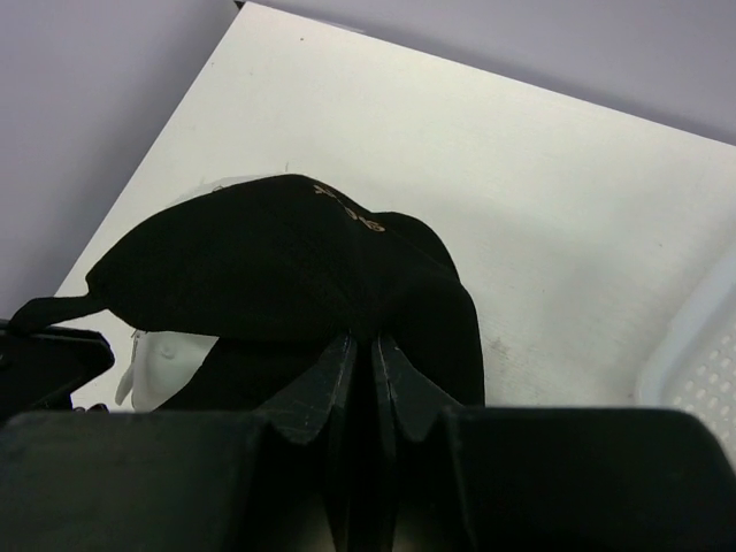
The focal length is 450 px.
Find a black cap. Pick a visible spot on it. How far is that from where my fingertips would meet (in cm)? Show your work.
Where the fingertips would meet: at (356, 331), depth ≈ 14.9 cm
Black cap: at (274, 265), depth ≈ 14.7 cm
Forward = object depth - fingertip depth = 14.7 - 14.9 = -0.2 cm
Right of the fingertips ≈ -2.7 cm
Down from the fingertips ≈ -2.2 cm
Straight-line distance = √(forward² + right² + down²) = √((-0.2)² + (-2.7)² + (-2.2)²) = 3.5 cm
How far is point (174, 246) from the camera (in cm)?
16.6
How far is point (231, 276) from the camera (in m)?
0.152
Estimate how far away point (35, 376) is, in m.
0.174
